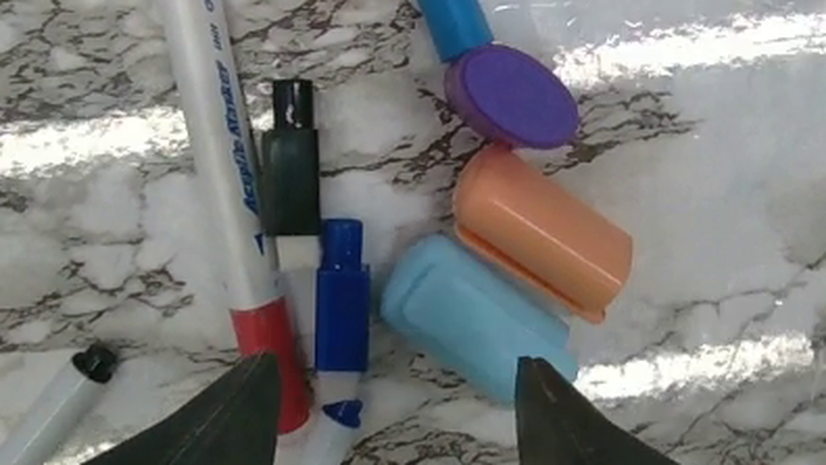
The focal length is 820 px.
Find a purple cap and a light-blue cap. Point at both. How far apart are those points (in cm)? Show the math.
Purple cap: pixel (514, 96), depth ~ 15.6 cm
Light-blue cap: pixel (474, 315), depth ~ 17.5 cm
Offset in the image plane ~ 4.3 cm
Depth offset = 17.5 - 15.6 = 1.9 cm
Straight-line distance = sqrt(offset in the image plane**2 + depth offset**2) = sqrt(4.3**2 + 1.9**2) = 4.7 cm
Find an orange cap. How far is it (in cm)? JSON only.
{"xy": [566, 249], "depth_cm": 17.1}
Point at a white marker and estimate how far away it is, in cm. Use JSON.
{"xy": [217, 149], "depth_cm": 17.4}
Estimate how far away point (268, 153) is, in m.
0.17
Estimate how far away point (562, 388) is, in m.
0.12
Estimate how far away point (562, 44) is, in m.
0.18
